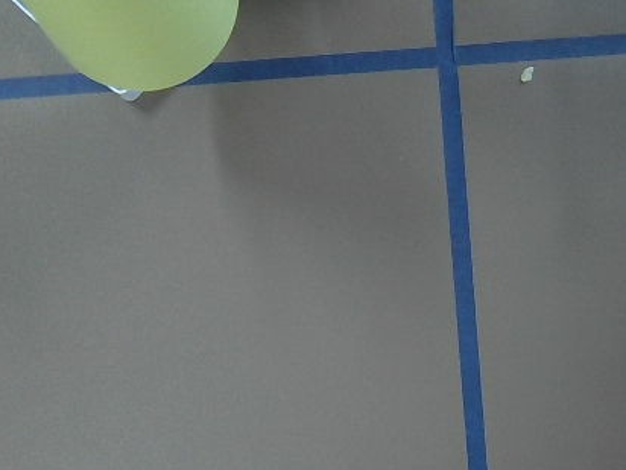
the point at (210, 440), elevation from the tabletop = 0cm
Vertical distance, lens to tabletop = 36cm
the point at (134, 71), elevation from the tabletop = 9cm
